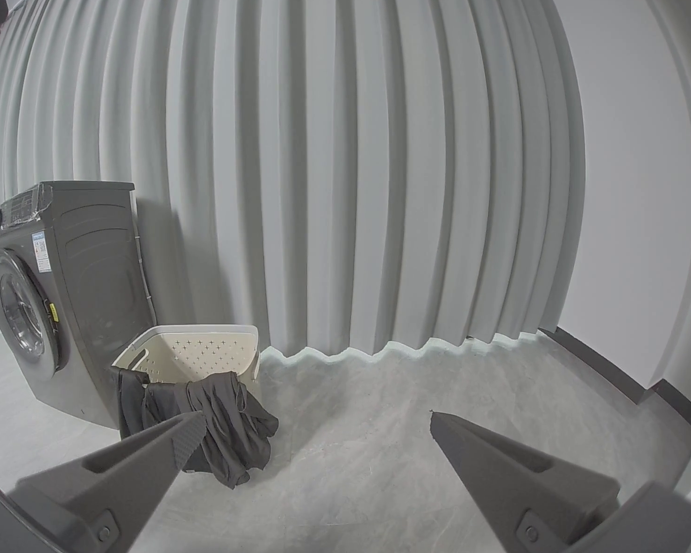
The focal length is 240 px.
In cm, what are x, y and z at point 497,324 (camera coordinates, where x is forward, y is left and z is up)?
(126.2, -86.9, -25.5)

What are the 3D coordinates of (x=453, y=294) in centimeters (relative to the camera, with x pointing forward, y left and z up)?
(117.3, -53.8, -8.3)

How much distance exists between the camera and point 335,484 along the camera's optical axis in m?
0.531

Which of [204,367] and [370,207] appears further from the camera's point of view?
[370,207]

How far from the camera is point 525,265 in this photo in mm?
1173

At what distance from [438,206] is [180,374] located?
1.196 metres

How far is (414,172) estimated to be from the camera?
1.008m

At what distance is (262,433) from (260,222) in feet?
2.615

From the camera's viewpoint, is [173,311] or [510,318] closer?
[173,311]

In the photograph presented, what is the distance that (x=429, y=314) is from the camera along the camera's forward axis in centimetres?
115.1

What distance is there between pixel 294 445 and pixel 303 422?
99mm

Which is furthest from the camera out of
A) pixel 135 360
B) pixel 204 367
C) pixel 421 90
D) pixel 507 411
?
pixel 421 90

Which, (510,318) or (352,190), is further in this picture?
(510,318)

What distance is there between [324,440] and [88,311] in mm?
855

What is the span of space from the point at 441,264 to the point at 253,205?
861 millimetres

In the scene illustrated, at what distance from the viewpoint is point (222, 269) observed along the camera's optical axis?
101.6 cm

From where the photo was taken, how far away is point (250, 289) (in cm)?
99.4

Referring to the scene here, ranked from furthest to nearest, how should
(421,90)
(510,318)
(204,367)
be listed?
(510,318), (421,90), (204,367)

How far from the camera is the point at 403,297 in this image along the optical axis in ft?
3.801

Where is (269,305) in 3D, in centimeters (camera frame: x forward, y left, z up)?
(108.0, 35.0, -13.2)

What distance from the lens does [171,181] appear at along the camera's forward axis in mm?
866

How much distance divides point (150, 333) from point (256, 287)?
1.591 feet

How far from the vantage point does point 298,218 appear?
3.199 feet
